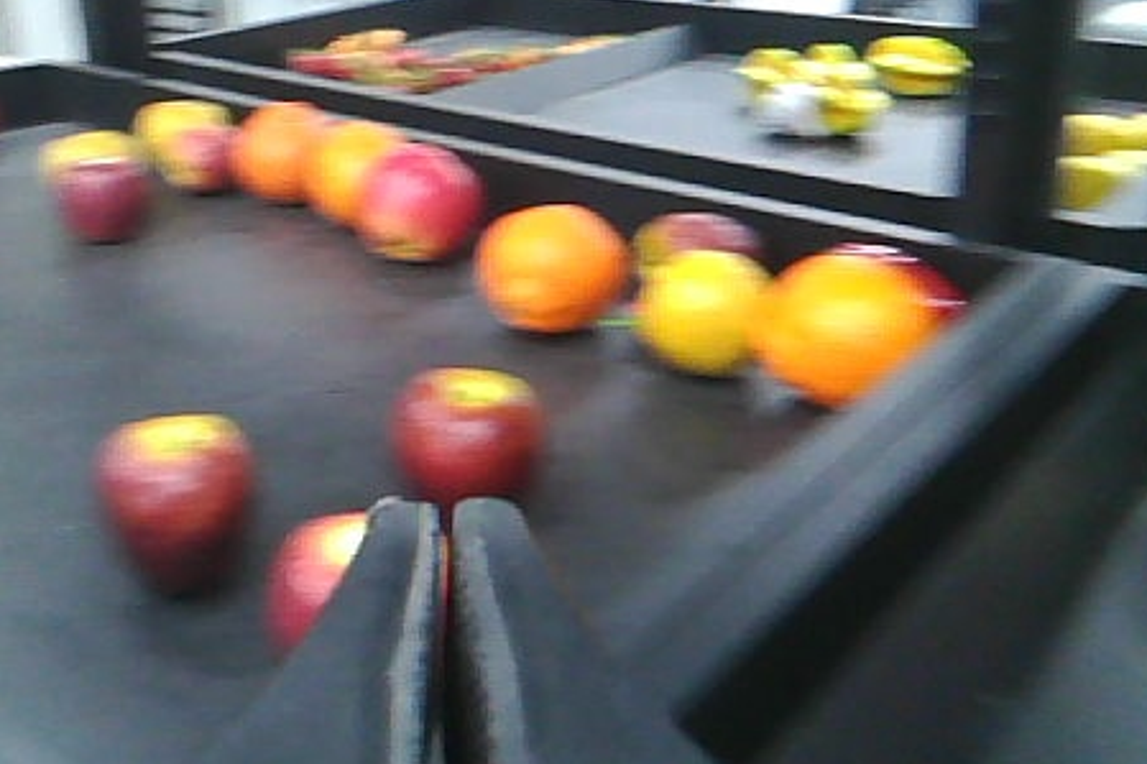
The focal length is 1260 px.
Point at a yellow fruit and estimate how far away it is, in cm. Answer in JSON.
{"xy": [698, 300], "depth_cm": 79.6}
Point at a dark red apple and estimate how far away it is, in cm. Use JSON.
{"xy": [172, 473], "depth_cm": 57.0}
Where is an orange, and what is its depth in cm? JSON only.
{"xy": [553, 261], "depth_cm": 86.3}
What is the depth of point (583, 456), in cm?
72.9
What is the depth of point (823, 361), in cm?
75.6
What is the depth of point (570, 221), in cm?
87.8
